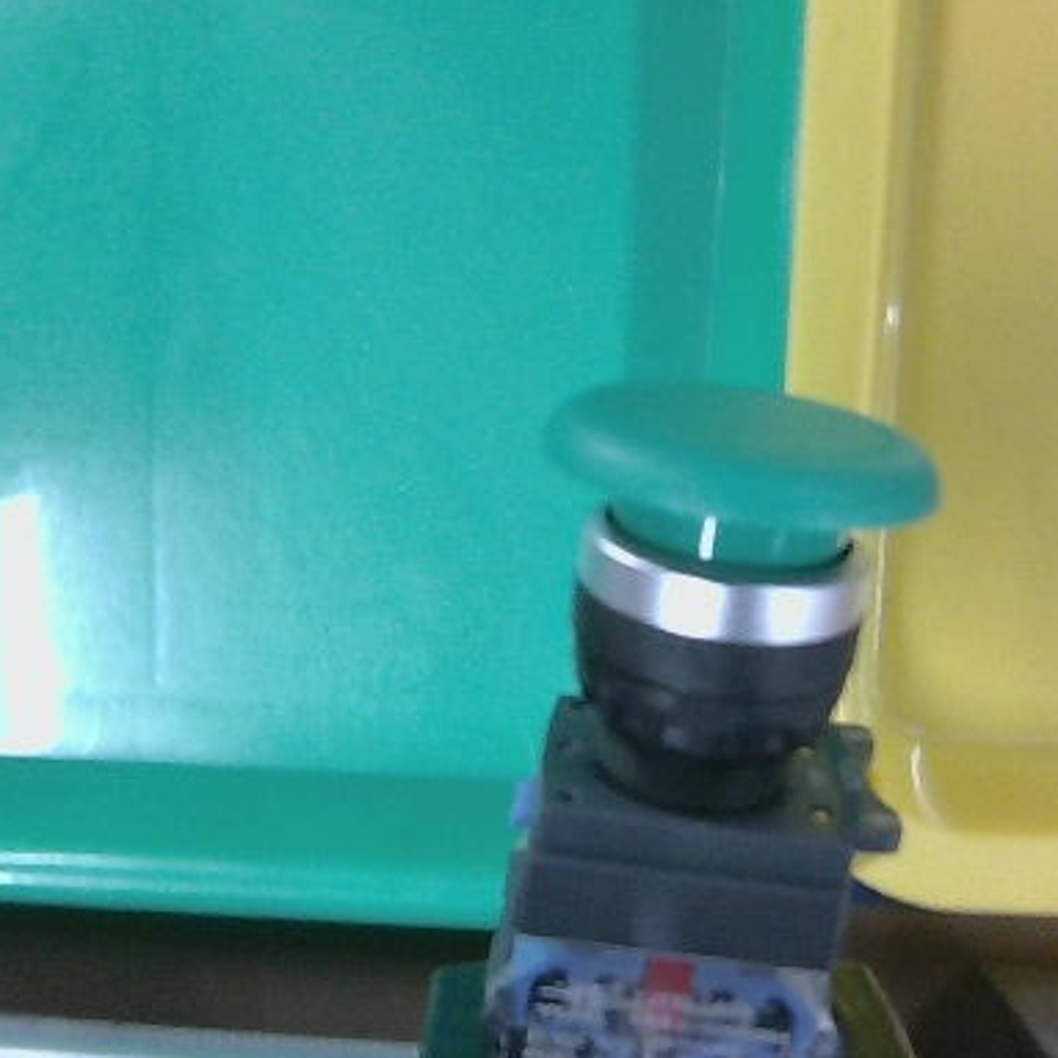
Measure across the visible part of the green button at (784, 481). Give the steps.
Real size ≈ 3.9 cm
Edges: (553, 457), (935, 497)
Size in pixels = sqrt((935 - 553)^2 + (497 - 457)^2) = 384 px
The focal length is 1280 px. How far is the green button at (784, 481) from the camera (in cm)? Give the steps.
Distance = focal length * real size / size in pixels = 1280 * 3.9 / 384 = 13.0 cm
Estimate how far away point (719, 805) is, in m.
0.129
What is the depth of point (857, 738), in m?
0.153
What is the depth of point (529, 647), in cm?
25.3
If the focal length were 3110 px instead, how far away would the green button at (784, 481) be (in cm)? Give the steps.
Distance = focal length * real size / size in pixels = 3110 * 3.9 / 384 = 31.6 cm
